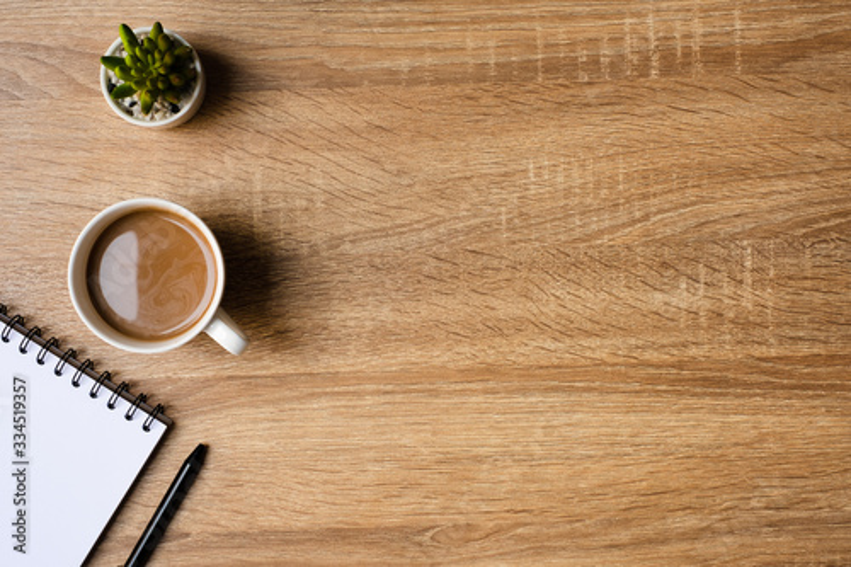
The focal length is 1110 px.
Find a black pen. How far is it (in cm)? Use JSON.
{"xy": [167, 508], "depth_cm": 66.0}
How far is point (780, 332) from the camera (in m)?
0.669
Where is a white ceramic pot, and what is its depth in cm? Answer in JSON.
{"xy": [186, 106], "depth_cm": 64.9}
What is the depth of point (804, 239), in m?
0.671
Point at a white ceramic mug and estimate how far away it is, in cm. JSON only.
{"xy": [130, 343], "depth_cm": 62.7}
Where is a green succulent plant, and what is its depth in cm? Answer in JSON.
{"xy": [150, 67], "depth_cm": 62.8}
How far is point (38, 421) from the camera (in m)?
0.660
